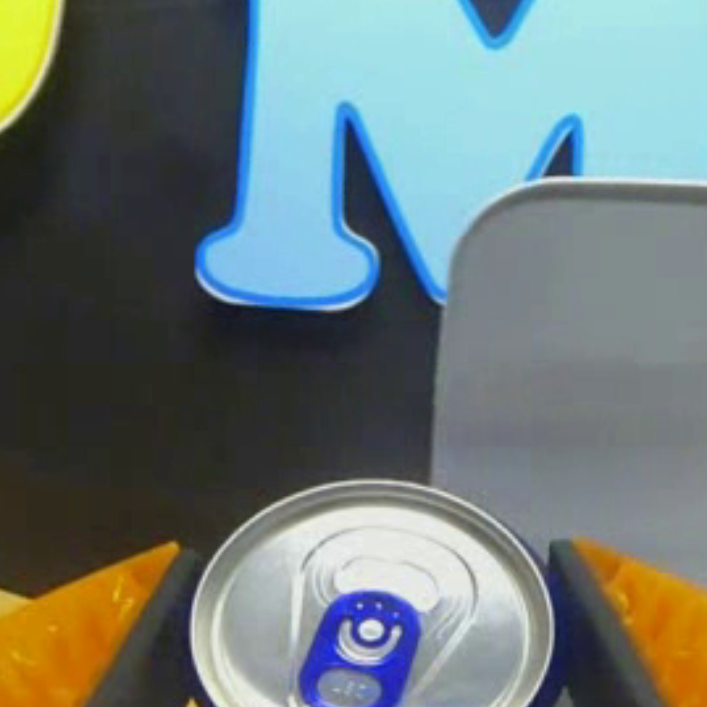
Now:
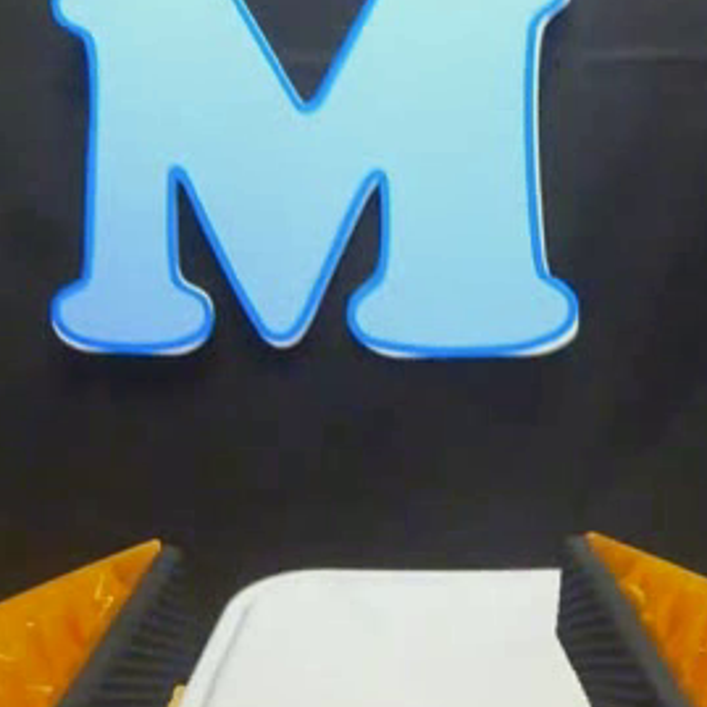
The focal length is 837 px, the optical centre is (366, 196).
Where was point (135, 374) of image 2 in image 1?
[287, 330]
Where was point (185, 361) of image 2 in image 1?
[343, 318]
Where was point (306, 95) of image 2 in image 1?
[493, 30]
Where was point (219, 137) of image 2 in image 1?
[394, 72]
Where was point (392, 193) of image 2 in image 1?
[587, 140]
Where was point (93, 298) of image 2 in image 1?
[244, 244]
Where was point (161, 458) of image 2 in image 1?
[309, 422]
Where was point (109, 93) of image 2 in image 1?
[270, 20]
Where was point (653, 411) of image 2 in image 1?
out of view
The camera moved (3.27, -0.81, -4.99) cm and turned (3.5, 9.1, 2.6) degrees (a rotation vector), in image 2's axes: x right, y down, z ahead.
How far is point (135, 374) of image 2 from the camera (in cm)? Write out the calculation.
Same point in image 1: (287, 330)
Lens distortion: too large to triangulate
Depth ~ 53.8 cm
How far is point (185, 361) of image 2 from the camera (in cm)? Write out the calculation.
Same point in image 1: (343, 318)
Lens distortion: too large to triangulate
Depth ~ 53.5 cm
